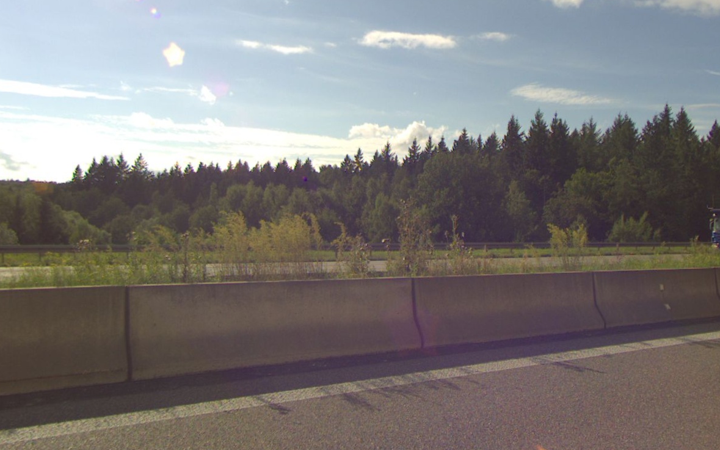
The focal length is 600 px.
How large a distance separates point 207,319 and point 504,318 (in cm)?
421

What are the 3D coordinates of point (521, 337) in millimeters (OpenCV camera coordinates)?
(2153, 1452, 8119)

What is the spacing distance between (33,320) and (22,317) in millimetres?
87

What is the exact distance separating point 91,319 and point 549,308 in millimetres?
6281

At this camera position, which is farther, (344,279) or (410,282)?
(410,282)

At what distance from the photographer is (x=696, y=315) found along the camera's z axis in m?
10.4

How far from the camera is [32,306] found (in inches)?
214

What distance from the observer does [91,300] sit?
225 inches

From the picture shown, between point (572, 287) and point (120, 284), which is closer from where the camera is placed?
point (120, 284)

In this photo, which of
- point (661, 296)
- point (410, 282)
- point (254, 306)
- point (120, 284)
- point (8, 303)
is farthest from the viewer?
point (661, 296)

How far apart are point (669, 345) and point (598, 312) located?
63.5 inches

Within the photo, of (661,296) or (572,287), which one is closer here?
(572,287)

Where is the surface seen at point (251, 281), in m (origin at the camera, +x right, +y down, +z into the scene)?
(-1.19, 0.60, 6.57)

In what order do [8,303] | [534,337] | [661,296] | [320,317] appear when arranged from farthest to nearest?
[661,296]
[534,337]
[320,317]
[8,303]

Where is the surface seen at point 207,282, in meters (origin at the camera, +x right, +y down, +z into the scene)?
(-1.59, 0.58, 6.25)

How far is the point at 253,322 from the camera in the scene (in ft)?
21.3

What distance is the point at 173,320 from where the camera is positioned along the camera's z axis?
608cm

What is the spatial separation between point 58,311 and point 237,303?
1757 millimetres

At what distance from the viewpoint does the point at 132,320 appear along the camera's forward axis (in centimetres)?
587

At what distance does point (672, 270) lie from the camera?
10.8 meters

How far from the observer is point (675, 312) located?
10.4 meters

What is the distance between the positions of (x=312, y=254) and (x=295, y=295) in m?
0.91

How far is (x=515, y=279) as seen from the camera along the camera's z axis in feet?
28.6
